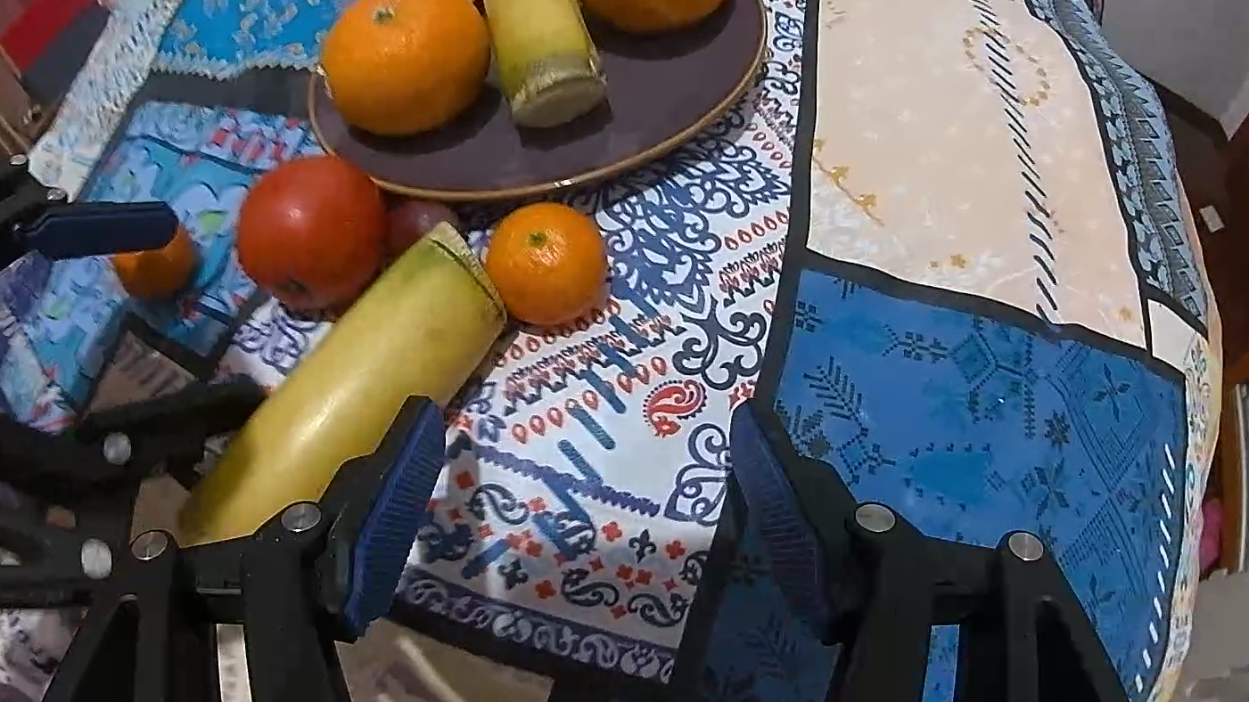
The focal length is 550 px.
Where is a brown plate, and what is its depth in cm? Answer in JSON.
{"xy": [672, 114], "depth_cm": 18.0}
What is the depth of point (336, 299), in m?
0.16
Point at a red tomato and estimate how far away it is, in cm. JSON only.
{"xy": [311, 230], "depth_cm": 14.4}
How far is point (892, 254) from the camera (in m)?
0.16
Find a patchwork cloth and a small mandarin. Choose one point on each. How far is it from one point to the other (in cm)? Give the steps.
Patchwork cloth: pixel (957, 132), depth ≈ 18.6 cm
Small mandarin: pixel (545, 263), depth ≈ 14.3 cm
Gap in the image plane ≈ 17.5 cm
Depth gap = 18.6 - 14.3 = 4.3 cm
Straight-line distance = √(gap in the image plane² + depth gap²) = √(17.5² + 4.3²) = 18.0 cm
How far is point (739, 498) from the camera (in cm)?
13.2
